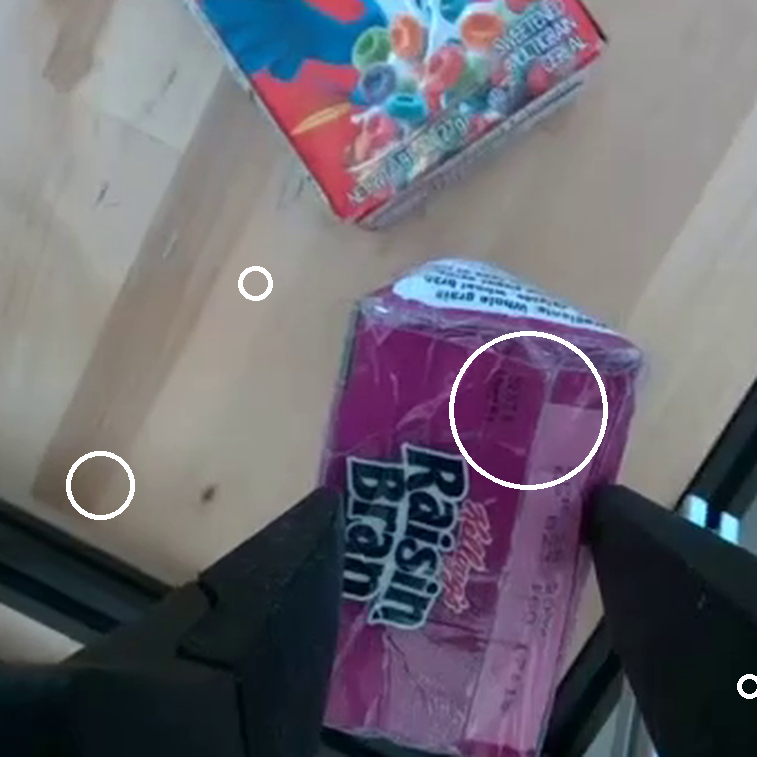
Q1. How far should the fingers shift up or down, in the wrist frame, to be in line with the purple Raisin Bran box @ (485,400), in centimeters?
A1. 1.9 cm up

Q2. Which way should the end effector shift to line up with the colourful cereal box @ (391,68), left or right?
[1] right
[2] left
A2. 2

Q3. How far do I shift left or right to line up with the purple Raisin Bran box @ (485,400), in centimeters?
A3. 0.2 cm to the right

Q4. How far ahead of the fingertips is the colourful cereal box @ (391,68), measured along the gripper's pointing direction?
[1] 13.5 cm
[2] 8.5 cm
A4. 2

